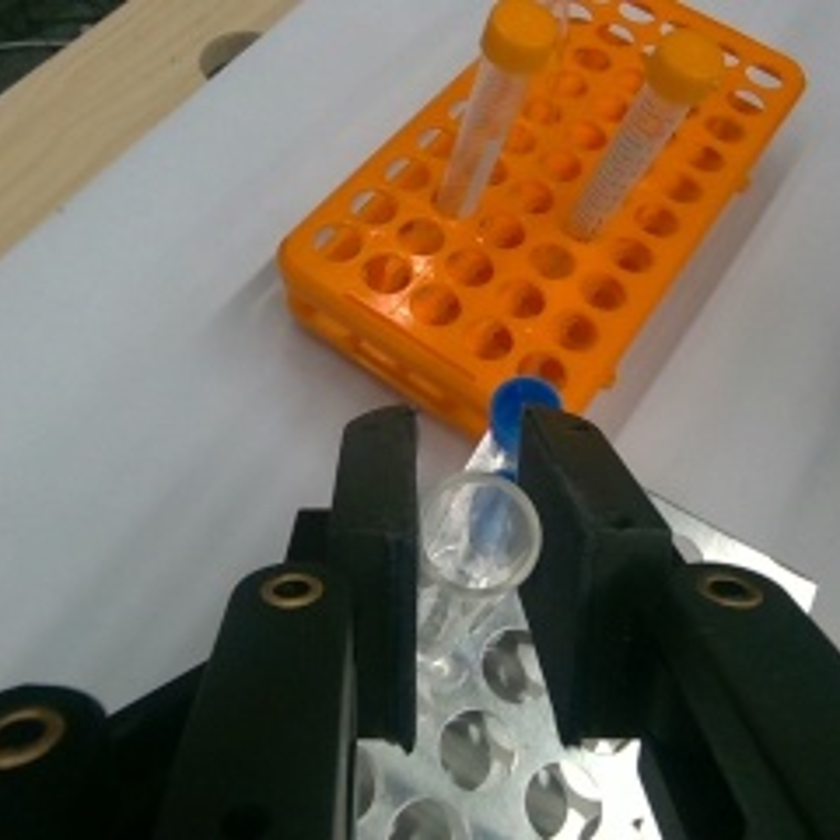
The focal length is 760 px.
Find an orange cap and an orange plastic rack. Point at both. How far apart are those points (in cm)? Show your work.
Orange cap: at (687, 61), depth: about 21.7 cm
Orange plastic rack: at (474, 302), depth: about 27.3 cm
Difference in the image plane: about 8.3 cm
Depth difference = 27.3 - 21.7 = 5.6 cm
Total distance = sqrt(difference in the image plane^2 + depth difference^2) = sqrt(8.3^2 + 5.6^2) = 10.0 cm
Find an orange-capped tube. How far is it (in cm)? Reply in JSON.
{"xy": [512, 36], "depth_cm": 21.8}
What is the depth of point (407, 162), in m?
0.303
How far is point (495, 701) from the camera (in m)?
0.188
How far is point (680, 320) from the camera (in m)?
0.336
